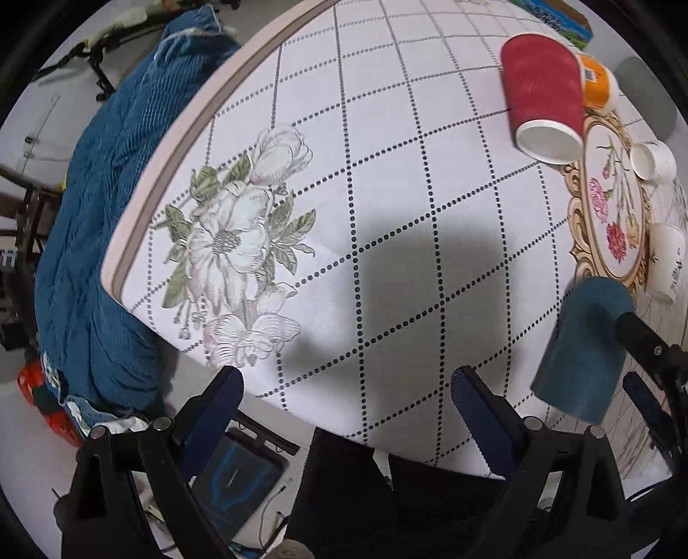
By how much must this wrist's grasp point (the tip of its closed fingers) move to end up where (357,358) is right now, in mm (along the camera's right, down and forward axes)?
(8, 11, 46)

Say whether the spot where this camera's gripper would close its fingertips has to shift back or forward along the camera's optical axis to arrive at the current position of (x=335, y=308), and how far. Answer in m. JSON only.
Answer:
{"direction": "forward", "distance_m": 0.046}

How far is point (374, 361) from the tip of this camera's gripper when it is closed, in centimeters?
5.2

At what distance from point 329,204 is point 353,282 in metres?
0.06

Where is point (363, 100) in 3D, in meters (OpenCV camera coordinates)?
(0.015, -0.156, 0.174)

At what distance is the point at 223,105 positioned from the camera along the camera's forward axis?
0.579ft

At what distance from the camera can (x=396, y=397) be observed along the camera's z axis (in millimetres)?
176

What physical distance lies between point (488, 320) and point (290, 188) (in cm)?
17.4

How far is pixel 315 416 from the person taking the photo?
0.582 feet

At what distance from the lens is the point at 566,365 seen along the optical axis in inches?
5.47

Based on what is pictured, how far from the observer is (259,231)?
0.18 metres

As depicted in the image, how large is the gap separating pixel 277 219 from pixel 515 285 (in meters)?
0.18

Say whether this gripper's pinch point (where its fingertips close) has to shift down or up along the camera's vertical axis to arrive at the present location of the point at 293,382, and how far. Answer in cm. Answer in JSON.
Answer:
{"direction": "down", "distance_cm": 3.0}

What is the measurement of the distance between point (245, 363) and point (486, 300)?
0.600ft

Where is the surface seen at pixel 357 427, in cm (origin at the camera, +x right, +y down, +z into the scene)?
(0.9, 10.0, 17.7)

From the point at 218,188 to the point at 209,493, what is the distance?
4.203 feet

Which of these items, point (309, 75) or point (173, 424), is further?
point (309, 75)

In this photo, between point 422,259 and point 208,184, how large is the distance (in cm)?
17.4

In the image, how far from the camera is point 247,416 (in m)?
0.92

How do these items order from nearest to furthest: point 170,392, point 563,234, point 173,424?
point 173,424
point 563,234
point 170,392

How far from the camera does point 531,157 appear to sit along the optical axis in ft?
0.56

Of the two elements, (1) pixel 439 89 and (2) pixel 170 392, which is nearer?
(1) pixel 439 89

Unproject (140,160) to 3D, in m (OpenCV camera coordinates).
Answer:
(-0.528, -0.338, 0.459)

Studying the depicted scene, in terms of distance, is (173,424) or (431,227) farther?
(431,227)

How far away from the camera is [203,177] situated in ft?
0.58

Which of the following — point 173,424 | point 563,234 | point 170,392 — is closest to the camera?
point 173,424

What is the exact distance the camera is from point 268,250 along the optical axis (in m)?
0.18
